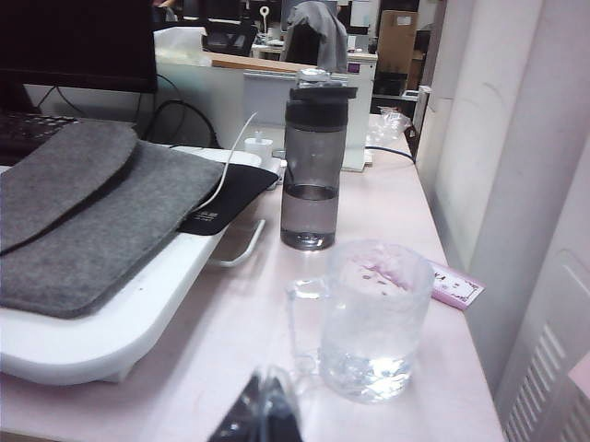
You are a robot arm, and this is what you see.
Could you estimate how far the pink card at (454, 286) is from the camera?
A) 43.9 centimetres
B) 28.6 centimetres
A
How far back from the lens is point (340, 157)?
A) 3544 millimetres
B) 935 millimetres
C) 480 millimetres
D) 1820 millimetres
C
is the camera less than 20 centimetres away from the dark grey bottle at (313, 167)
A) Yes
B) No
B
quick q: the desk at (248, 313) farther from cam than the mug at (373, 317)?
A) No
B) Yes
B
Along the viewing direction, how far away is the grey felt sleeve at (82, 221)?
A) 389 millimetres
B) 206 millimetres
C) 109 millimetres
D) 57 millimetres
A
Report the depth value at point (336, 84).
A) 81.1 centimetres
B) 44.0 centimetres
B
